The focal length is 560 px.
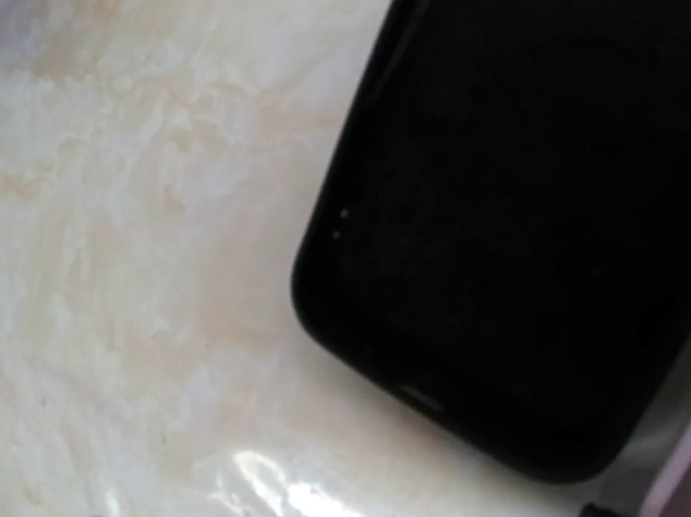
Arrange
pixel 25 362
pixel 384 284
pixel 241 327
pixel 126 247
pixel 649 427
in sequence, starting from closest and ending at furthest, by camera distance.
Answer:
pixel 649 427, pixel 384 284, pixel 241 327, pixel 126 247, pixel 25 362

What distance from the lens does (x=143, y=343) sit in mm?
164

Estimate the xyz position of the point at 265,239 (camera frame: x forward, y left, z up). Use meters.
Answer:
(0.139, 0.020, 0.005)

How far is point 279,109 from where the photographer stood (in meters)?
0.138

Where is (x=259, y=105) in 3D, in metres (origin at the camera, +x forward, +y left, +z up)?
(0.142, 0.022, 0.040)

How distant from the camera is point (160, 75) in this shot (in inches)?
6.45

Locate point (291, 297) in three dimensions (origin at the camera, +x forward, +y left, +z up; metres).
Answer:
(0.124, 0.012, -0.009)

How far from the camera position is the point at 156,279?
161 mm

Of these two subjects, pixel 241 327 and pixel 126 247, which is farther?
pixel 126 247

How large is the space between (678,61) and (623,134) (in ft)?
0.054

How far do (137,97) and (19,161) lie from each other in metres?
0.084

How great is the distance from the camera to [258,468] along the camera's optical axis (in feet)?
0.456

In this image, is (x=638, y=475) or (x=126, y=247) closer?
(x=638, y=475)

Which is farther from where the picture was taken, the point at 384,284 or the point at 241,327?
the point at 241,327

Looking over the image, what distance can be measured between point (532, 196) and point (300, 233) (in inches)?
2.23

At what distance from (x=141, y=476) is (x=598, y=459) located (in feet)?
0.451

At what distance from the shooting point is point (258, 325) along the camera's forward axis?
0.140 meters

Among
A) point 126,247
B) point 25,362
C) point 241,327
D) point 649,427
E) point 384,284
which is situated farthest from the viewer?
point 25,362

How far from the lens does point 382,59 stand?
0.119m

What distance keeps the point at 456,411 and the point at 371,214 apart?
0.147 ft

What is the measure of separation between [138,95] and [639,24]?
14.4 centimetres

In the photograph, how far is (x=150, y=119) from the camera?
0.165 metres

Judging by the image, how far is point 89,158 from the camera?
7.21 inches
